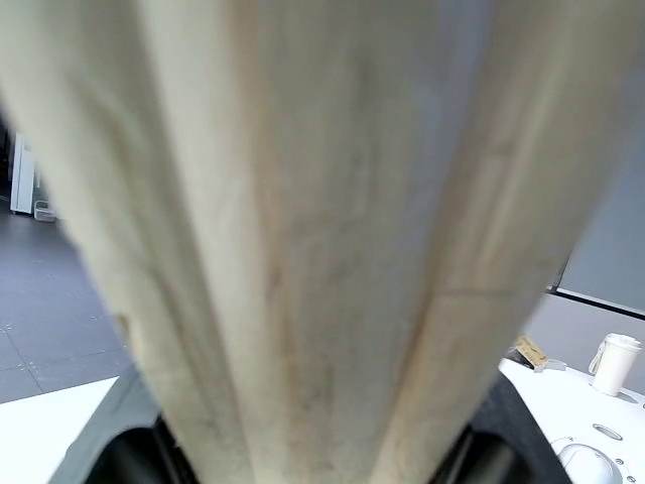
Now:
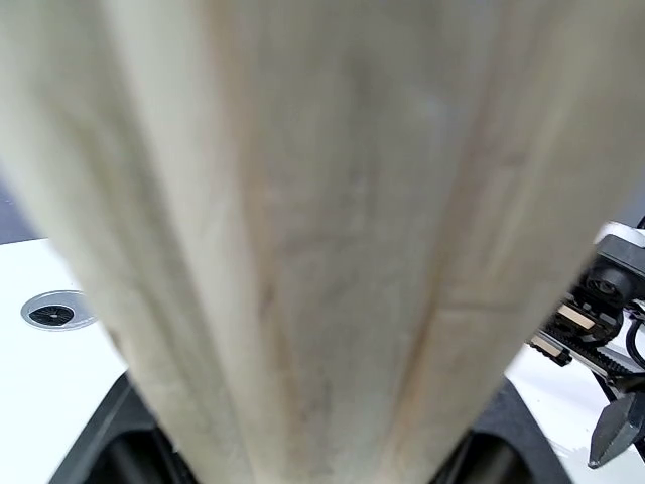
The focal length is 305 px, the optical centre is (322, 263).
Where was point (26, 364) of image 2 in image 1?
out of view
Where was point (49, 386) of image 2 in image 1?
out of view
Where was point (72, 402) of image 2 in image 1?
out of view
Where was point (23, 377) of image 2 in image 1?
out of view
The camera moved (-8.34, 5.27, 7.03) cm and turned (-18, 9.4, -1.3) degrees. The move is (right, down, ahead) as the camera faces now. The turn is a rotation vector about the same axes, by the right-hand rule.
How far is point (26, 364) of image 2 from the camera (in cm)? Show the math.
In image 1: out of view, so can't triangulate
Estimated depth ≈ 22.0 cm
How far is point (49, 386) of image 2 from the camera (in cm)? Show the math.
In image 1: out of view, so can't triangulate
Estimated depth ≈ 21.2 cm
